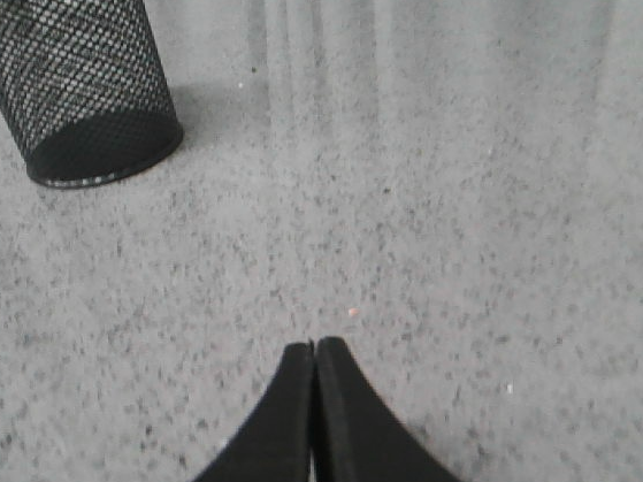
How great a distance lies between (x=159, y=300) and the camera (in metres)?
0.200

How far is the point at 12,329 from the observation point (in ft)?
0.649

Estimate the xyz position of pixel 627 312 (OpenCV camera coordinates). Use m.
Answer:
(0.092, 0.021, 0.171)

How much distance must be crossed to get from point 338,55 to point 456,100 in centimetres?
10.8

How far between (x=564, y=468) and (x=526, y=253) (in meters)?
0.080

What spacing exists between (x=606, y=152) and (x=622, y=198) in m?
0.034

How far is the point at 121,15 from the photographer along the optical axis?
0.247 m

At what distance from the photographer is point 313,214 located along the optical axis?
23.2 cm

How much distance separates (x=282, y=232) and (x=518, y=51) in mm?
210

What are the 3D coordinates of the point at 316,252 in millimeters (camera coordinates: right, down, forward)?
(-2, 4, 212)

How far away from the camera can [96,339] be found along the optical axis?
0.189 meters

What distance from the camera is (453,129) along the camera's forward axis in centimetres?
27.4

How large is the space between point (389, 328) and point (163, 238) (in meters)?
0.105

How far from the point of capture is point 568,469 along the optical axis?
0.136 m

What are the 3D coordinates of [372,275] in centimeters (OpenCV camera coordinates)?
(1.8, 1.2, 19.8)

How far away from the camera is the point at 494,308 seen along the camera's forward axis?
0.178 metres

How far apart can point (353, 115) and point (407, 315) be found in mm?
150

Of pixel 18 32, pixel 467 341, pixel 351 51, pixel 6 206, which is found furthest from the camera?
pixel 351 51

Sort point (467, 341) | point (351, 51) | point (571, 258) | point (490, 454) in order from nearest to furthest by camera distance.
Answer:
point (490, 454)
point (467, 341)
point (571, 258)
point (351, 51)

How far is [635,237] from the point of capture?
0.197m

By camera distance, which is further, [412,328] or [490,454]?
[412,328]

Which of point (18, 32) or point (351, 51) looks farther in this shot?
point (351, 51)

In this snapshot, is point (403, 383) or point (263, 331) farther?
point (263, 331)
